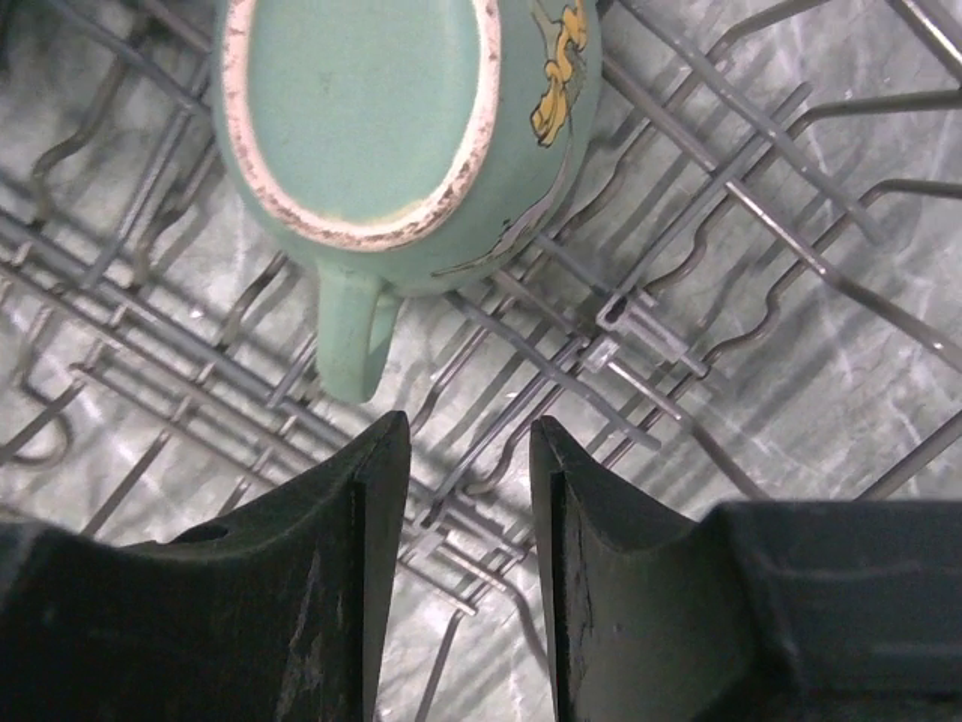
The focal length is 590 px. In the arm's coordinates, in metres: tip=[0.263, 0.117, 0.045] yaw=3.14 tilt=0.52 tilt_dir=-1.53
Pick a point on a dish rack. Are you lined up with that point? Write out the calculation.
Dish rack: pixel (722, 181)
Spot straight below the gripper: (485, 368)
Gap right in the image ~ 0.066 m
Gap up in the image ~ 0.057 m
Image right, in the arm's axes = (cos(yaw), sin(yaw)) = (cos(3.14), sin(3.14)) = (-1.000, 0.002)
Image up, in the arm's axes = (-sin(yaw), cos(yaw)) = (-0.002, -1.000)
Move = gap right * image right + gap up * image up = 0.066 * (-1.000, 0.002) + 0.057 * (-0.002, -1.000) = (-0.066, -0.057) m
Goal = tip + move = (0.263, 0.117) + (-0.066, -0.057) = (0.197, 0.060) m
Length of the move = sqrt((-0.066)**2 + (-0.057)**2) = 0.087 m
Lined up (within 0.02 m)? 0.087 >= 0.02, so no
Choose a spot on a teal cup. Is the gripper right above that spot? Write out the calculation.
Teal cup: pixel (361, 91)
Spot straight below the gripper: (485, 368)
Gap right in the image ~ -0.016 m
Gap up in the image ~ 0.075 m
Image right, in the arm's axes = (cos(yaw), sin(yaw)) = (cos(3.14), sin(3.14)) = (-1.000, 0.002)
Image up, in the arm's axes = (-sin(yaw), cos(yaw)) = (-0.002, -1.000)
Move = gap right * image right + gap up * image up = -0.016 * (-1.000, 0.002) + 0.075 * (-0.002, -1.000) = (0.016, -0.075) m
Goal = tip + move = (0.263, 0.117) + (0.016, -0.075) = (0.279, 0.042) m
Length of the move = sqrt(0.016**2 + (-0.075)**2) = 0.077 m
Lined up (within 0.02 m)? 0.077 >= 0.02, so no
